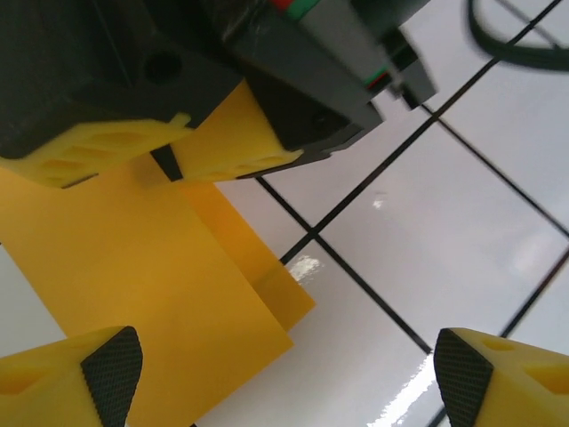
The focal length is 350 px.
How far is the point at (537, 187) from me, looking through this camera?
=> Roughly 19.2 cm.
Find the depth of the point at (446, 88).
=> It's roughly 20.6 cm from the lens.
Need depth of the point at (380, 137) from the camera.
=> Looks like 19.4 cm.
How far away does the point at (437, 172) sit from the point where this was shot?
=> 19.1 cm.
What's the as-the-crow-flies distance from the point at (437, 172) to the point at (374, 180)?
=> Just about 3.6 cm.
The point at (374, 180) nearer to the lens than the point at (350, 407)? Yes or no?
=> No
